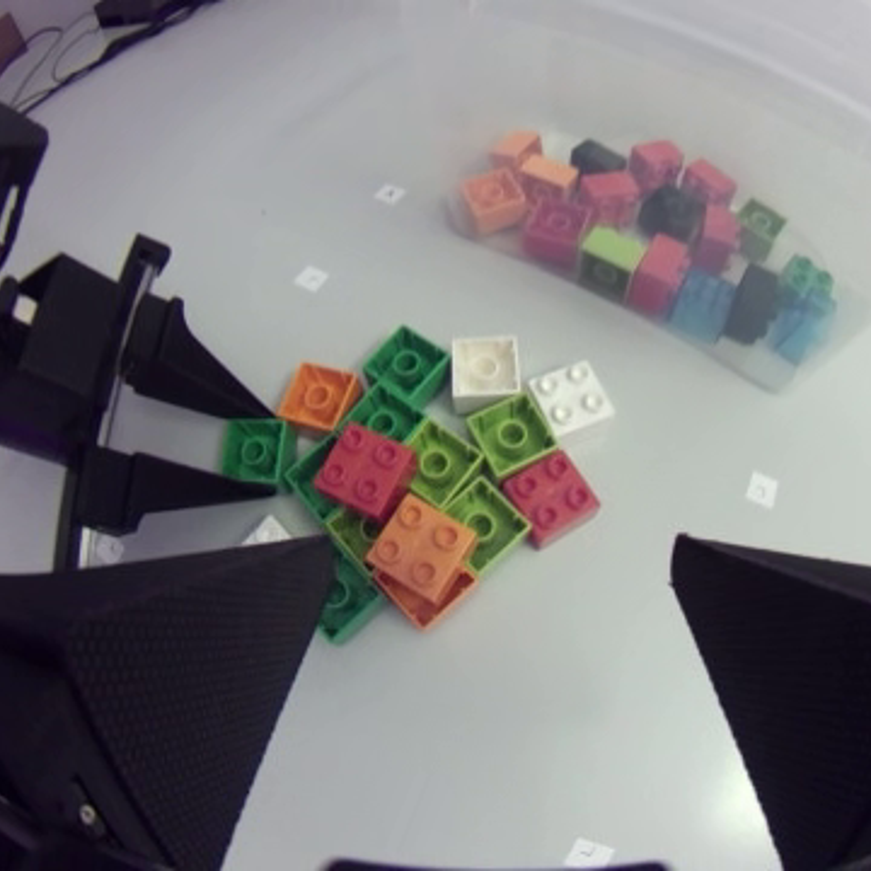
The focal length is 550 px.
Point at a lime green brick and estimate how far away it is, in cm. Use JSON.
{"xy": [480, 509], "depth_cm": 24.0}
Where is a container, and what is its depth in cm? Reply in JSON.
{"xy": [804, 93], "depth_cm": 13.0}
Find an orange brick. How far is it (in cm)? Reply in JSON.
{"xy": [325, 388], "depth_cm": 25.5}
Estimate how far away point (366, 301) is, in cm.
30.6
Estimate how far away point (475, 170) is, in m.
0.269
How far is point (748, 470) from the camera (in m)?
0.262
